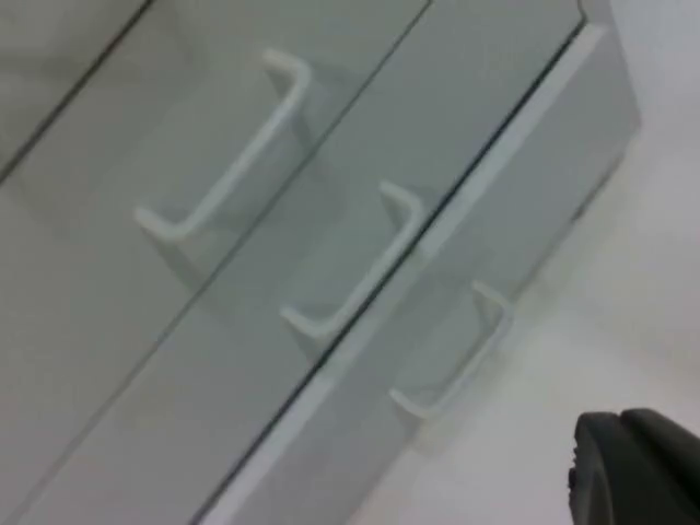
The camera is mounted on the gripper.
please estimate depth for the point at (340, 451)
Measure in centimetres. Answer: 33.0
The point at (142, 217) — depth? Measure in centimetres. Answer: 21.2
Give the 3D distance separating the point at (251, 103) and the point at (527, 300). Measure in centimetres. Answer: 20.5
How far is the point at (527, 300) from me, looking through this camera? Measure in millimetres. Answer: 365
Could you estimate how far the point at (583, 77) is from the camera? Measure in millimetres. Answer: 328
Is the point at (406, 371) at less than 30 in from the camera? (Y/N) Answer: Y
